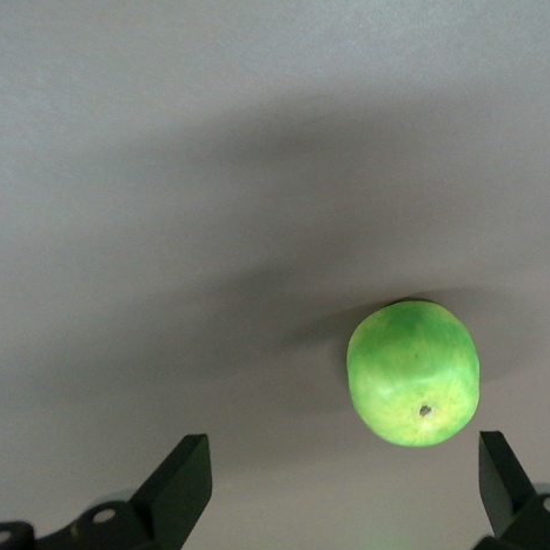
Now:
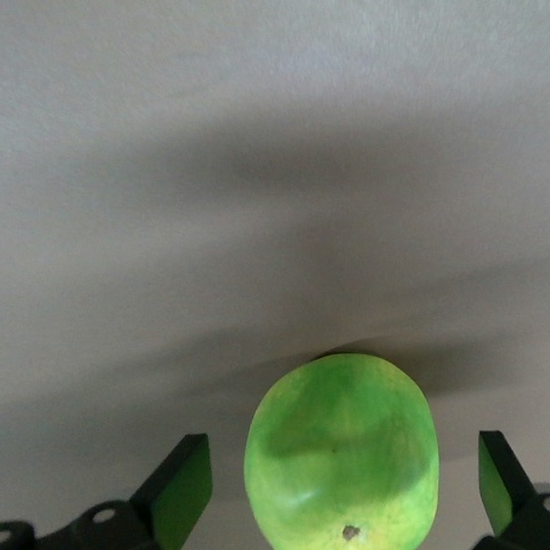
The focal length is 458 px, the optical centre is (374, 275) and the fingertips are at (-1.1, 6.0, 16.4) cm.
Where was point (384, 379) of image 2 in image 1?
[441, 316]
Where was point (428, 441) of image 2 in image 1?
[473, 355]
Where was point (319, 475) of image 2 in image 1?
[407, 371]
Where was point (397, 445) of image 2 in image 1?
[455, 354]
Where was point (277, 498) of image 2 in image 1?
[379, 387]
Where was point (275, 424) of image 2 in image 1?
[371, 343]
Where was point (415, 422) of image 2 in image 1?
[464, 342]
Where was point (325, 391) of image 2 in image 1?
[405, 322]
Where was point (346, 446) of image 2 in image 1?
[424, 353]
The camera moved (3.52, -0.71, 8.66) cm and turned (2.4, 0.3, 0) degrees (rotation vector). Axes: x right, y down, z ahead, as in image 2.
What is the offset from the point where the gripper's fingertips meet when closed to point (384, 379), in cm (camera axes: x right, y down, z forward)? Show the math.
Same point in image 1: (441, 316)
Lens distortion: small
Without the rotation = (441, 316) rotated by (-2.4, -0.3, 0) degrees = (439, 335)
Parallax in x = 439 - 384 = 55 px
Pixels from centre = 439 - 374 = 65 px
Depth = (focal length * move right - pixels from centre * move ahead) / parallax = (458 * 3.52 - 65 * 8.66) / 55 = (1612.16 - 562.9) / 55 = 1049.26 / 55 = 19.1 cm
Right of the camera = (x - centre x) * depth / focal length = (384 - 374) * 19.1 / 458 = 0.4 cm
Down from the camera = (y - centre y) * depth / focal length = (379 - 275) * 19.1 / 458 = 4.3 cm
From the fingertips = (right, down, depth) - fingertips = (0.4, 4.3, 19.1) - (-1.1, 6.0, 16.4) = (1.5, -1.7, 2.7) cm
Between the fingers? no
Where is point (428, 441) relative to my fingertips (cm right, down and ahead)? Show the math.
Same point in image 1: (473, 355)
Lens distortion: small
Without the rotation = (473, 355) rotated by (-2.4, -0.3, 0) degrees = (471, 375)
Parallax in y = 375 - 441 = -66 px
Pixels from centre = 375 - 275 = 100 px
Depth = (focal length * move down - pixels from centre * move ahead) / parallax = (458 * (-0.71) - 100 * 8.66) / (-66) = (-325.18 - 866) / (-66) = -1191.18 / (-66) = 18.0 cm
Right of the camera = (x - centre x) * depth / focal length = (428 - 374) * 18.0 / 458 = 2.1 cm
Down from the camera = (y - centre y) * depth / focal length = (441 - 275) * 18.0 / 458 = 6.5 cm
From the fingertips = (right, down, depth) - fingertips = (2.1, 6.5, 18.0) - (-1.1, 6.0, 16.4) = (3.2, 0.5, 1.6) cm
Between the fingers? no
